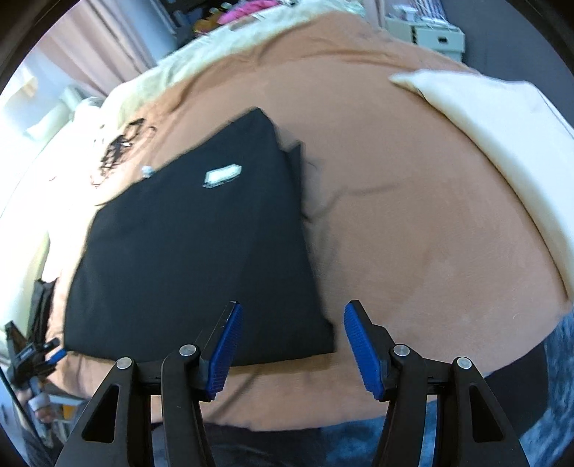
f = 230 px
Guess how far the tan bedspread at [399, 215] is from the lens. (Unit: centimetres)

I'd say 20.2 centimetres.

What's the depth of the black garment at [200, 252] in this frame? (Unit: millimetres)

Maybe 209 millimetres.

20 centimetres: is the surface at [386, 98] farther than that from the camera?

Yes.

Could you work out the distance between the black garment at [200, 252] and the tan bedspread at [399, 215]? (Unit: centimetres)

It's about 19.7 centimetres.

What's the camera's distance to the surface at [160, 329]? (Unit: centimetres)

It's about 17.6 centimetres away.

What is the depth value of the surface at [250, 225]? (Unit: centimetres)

20.4 centimetres or so.

